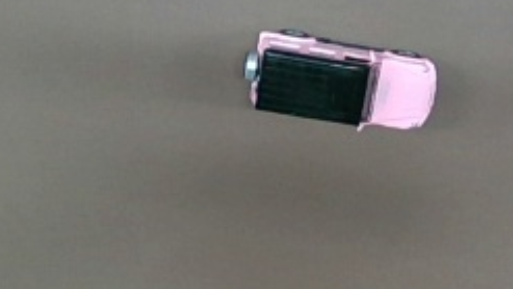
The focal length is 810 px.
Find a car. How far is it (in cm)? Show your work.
Position in the image: (308, 75)
Edge pixels: (246, 64), (432, 97)
Size in pixels = √((432 − 246)² + (97 − 64)²) = 189 px
True size ≈ 12.8 cm
Distance from the camera = focal length × true size ÷ size in pixels = 810 × 12.8 ÷ 189 = 54.9 cm
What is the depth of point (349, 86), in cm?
53.0
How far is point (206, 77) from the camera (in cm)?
57.9
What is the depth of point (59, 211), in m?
0.592
